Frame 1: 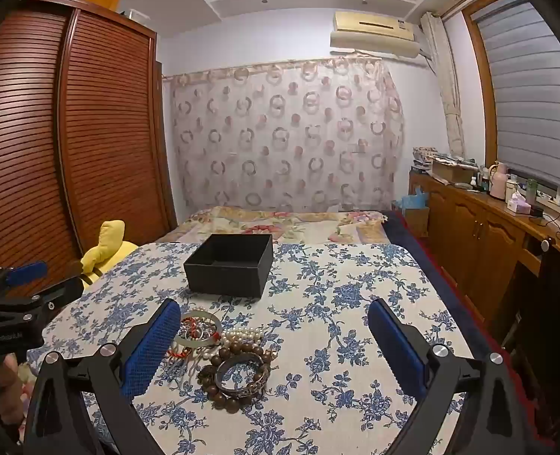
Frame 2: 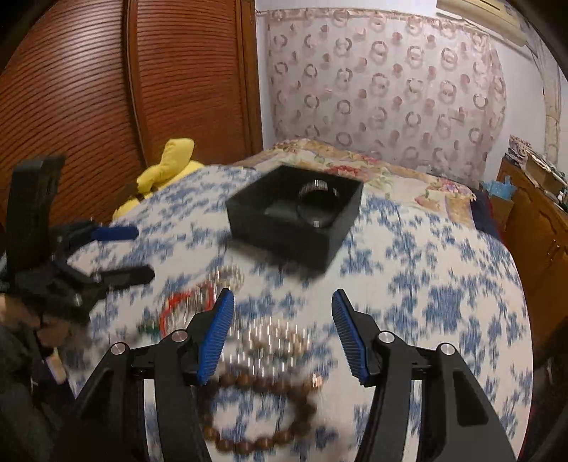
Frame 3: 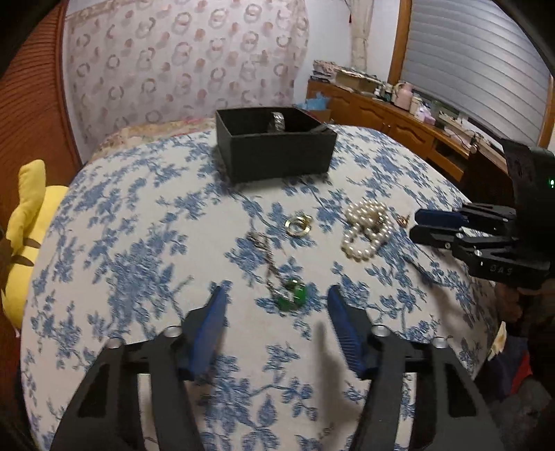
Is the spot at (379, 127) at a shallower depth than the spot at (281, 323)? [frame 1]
no

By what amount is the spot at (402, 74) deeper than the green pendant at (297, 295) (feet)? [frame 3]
3.8

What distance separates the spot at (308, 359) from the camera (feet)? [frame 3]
0.4

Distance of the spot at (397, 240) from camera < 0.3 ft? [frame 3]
no

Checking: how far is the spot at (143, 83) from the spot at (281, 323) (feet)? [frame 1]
5.0

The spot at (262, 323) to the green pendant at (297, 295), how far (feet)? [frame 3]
0.1

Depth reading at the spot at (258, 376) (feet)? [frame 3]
0.3

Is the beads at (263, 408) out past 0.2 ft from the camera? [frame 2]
yes

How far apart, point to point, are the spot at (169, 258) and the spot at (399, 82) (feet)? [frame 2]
6.8

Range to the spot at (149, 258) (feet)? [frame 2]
0.8

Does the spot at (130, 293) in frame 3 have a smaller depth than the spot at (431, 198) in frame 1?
yes

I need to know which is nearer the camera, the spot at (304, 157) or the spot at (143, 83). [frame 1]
spot at (143, 83)

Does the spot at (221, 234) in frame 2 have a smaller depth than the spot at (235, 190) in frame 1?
yes

